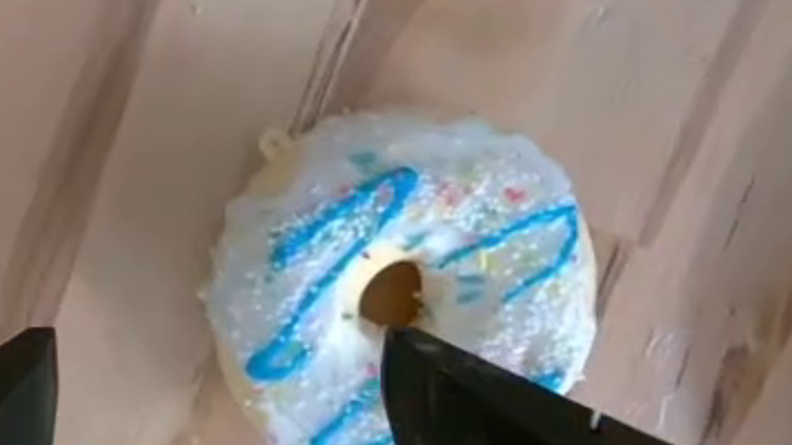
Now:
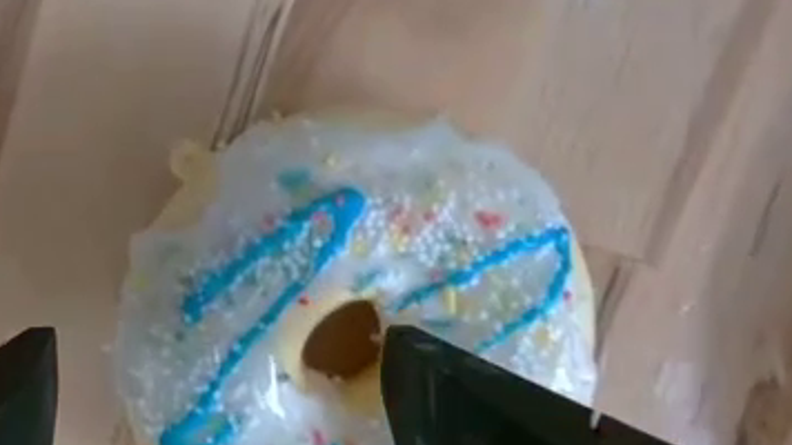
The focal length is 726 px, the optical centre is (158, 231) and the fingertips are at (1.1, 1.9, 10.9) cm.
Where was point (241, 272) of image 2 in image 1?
[320, 230]
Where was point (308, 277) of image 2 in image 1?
[371, 235]
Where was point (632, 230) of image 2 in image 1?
[630, 215]
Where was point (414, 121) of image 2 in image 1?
[458, 118]
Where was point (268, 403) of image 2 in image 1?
[334, 336]
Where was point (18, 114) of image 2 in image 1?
[131, 108]
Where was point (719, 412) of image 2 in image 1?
[699, 374]
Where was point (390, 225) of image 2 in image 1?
[438, 197]
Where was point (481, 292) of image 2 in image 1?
[507, 253]
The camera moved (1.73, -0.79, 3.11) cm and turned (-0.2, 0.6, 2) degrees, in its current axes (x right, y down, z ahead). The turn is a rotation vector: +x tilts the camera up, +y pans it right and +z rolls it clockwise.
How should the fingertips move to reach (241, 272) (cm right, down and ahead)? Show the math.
In image 1: (320, 230)
Lens distortion: small
Without the rotation = (320, 230) rotated by (0.2, -0.6, -2) degrees = (312, 222)
Shift in x = 312 - 241 = 71 px
Pixels from centre = 312 - 158 = 154 px
Depth = (focal length * move right - pixels from centre * move ahead) / shift = (726 * 1.73 - 154 * 3.11) / 71 = (1255.98 - 478.94) / 71 = 777.04 / 71 = 10.9 cm
Right of the camera = (x - centre x) * depth / focal length = (241 - 158) * 10.9 / 726 = 1.2 cm
Down from the camera = (y - centre y) * depth / focal length = (272 - 231) * 10.9 / 726 = 0.6 cm
Offset = (right, down, depth) - fingertips = (1.2, 0.6, 10.9) - (1.1, 1.9, 10.9) = (0.1, -1.3, 0.0) cm
Between the fingers? maybe
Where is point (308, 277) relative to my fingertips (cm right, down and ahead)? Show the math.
In image 1: (371, 235)
Lens distortion: small
Without the rotation = (371, 235) rotated by (0.2, -0.6, -2) degrees = (363, 225)
Shift in x = 363 - 308 = 55 px
Pixels from centre = 363 - 158 = 205 px
Depth = (focal length * move right - pixels from centre * move ahead) / shift = (726 * 1.73 - 205 * 3.11) / 55 = (1255.98 - 637.55) / 55 = 618.43 / 55 = 11.2 cm
Right of the camera = (x - centre x) * depth / focal length = (308 - 158) * 11.2 / 726 = 2.3 cm
Down from the camera = (y - centre y) * depth / focal length = (277 - 231) * 11.2 / 726 = 0.7 cm
Offset = (right, down, depth) - fingertips = (2.3, 0.7, 11.2) - (1.1, 1.9, 10.9) = (1.2, -1.2, 0.3) cm
Between the fingers? maybe
